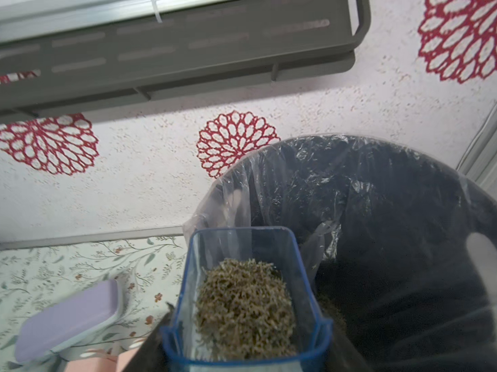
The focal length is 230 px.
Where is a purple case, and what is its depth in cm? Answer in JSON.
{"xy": [56, 328], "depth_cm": 39.9}
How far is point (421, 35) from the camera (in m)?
0.321
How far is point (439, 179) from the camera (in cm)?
19.4
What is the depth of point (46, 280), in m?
0.523
